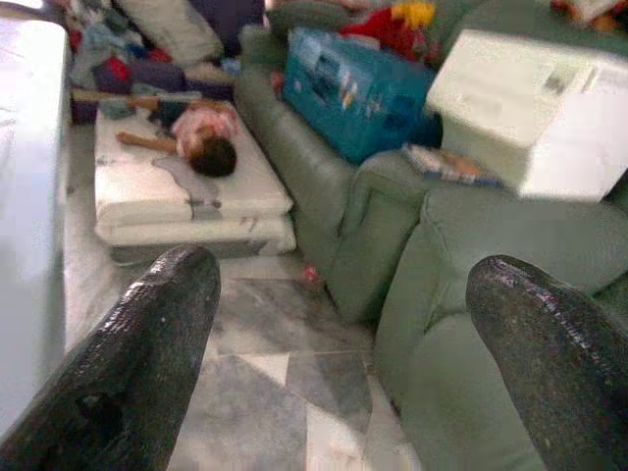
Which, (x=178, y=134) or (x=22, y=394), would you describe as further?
(x=178, y=134)

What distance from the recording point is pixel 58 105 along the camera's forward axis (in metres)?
0.404

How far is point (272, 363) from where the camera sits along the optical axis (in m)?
1.062

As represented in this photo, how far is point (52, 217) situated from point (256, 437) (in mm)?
803

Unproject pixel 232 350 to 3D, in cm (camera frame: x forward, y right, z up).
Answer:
(106.5, -22.3, -31.8)

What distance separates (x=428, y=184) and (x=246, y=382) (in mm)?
648

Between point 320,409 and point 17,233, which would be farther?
point 320,409

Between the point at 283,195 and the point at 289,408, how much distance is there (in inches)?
25.50

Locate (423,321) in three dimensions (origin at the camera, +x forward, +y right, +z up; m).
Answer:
(0.802, 0.215, -0.180)

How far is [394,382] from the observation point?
943 millimetres

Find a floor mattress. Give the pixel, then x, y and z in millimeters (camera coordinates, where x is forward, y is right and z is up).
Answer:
(176, 192), at (1195, -416, 115)

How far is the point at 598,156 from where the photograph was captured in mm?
902

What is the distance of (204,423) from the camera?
90.1 centimetres

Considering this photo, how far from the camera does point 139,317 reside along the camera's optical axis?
0.067 metres

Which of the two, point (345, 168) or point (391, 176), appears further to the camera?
point (345, 168)

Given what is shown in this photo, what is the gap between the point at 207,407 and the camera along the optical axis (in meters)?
0.930

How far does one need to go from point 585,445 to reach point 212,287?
3.10 inches

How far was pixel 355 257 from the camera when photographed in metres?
1.063
